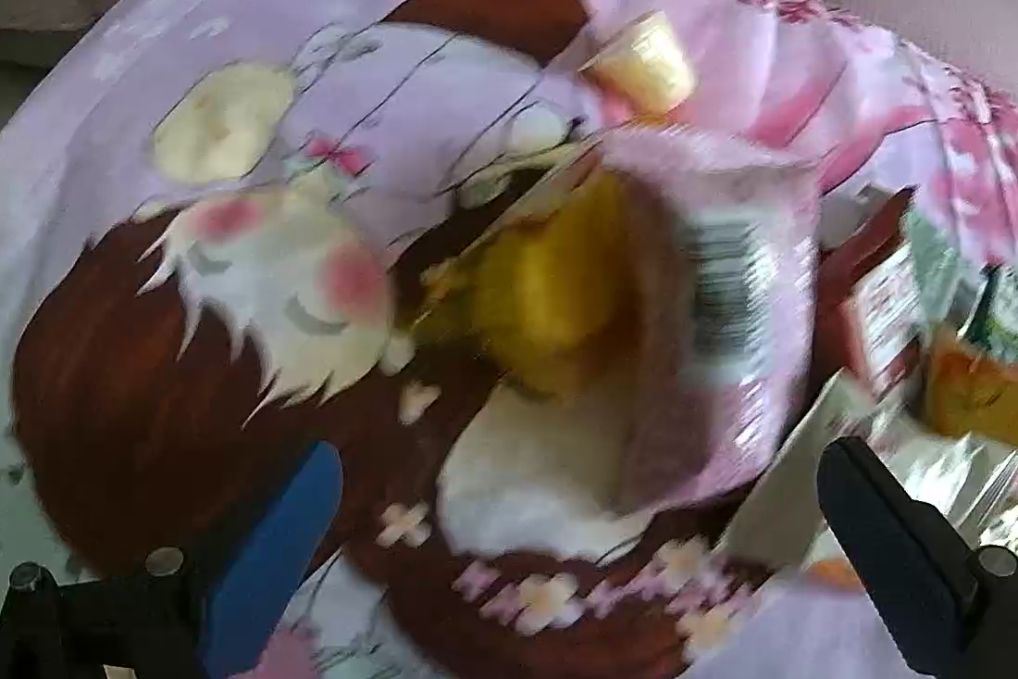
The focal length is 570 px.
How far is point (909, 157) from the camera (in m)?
0.248
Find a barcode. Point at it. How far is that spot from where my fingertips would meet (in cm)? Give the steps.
Where the fingertips would meet: pixel (574, 427), depth ≈ 13.1 cm
Barcode: pixel (729, 262), depth ≈ 12.4 cm
Forward = object depth - fingertip depth = 12.4 - 13.1 = -0.7 cm
Right of the fingertips ≈ 3.5 cm
Down from the fingertips ≈ -3.8 cm
Distance = √(forward² + right² + down²) = √((-0.7)² + 3.5² + (-3.8)²) = 5.2 cm
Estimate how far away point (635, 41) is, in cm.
20.1
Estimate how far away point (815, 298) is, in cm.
14.1
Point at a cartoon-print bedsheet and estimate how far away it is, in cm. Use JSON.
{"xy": [169, 282], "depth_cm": 15.3}
